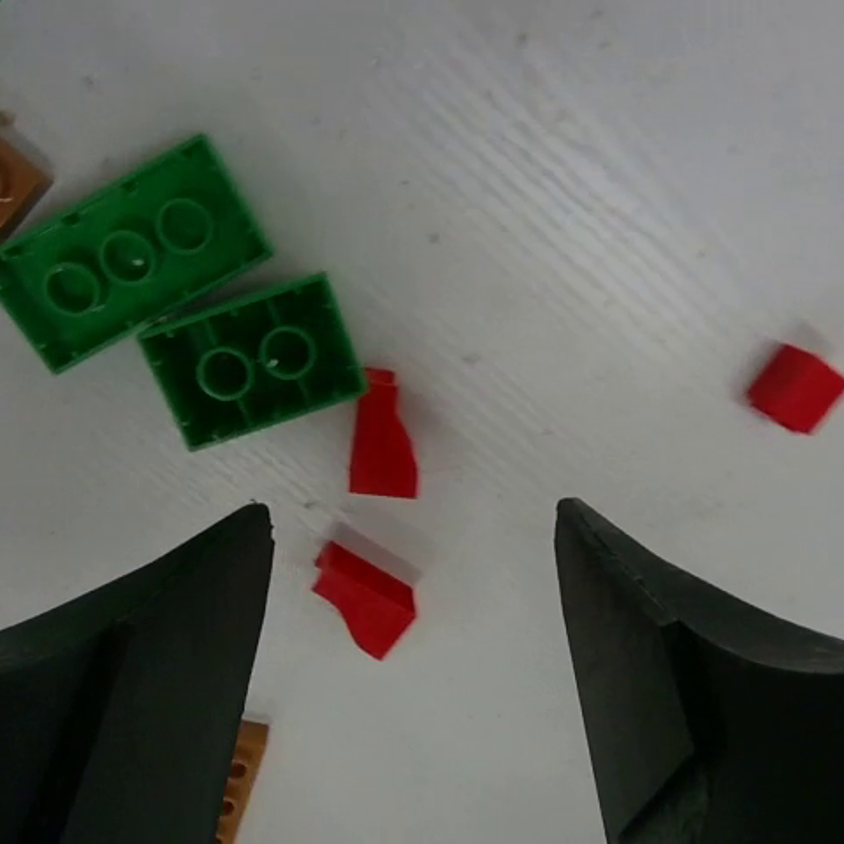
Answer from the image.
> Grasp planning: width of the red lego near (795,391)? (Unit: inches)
0.9 inches
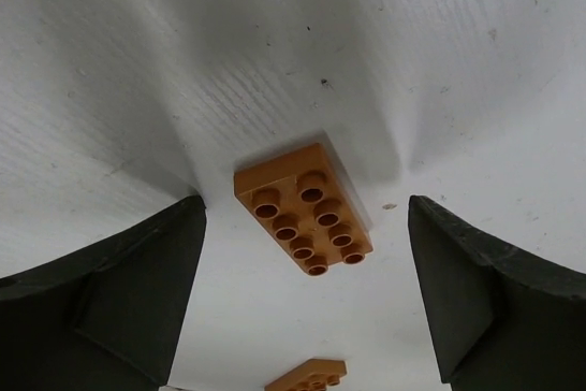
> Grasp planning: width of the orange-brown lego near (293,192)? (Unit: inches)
1.2 inches
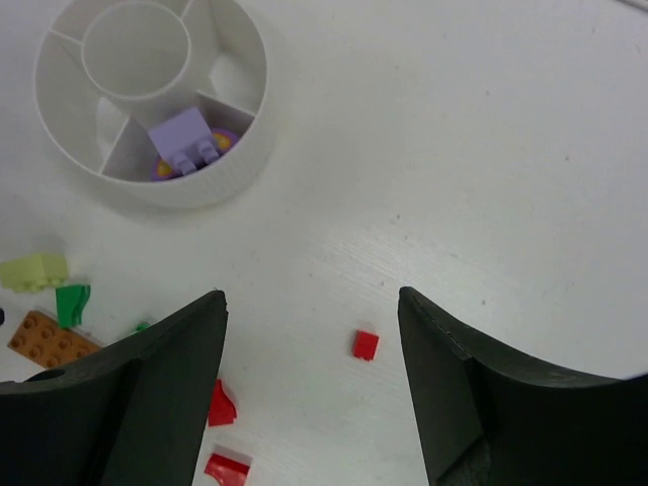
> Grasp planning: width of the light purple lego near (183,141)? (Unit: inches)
1.2 inches
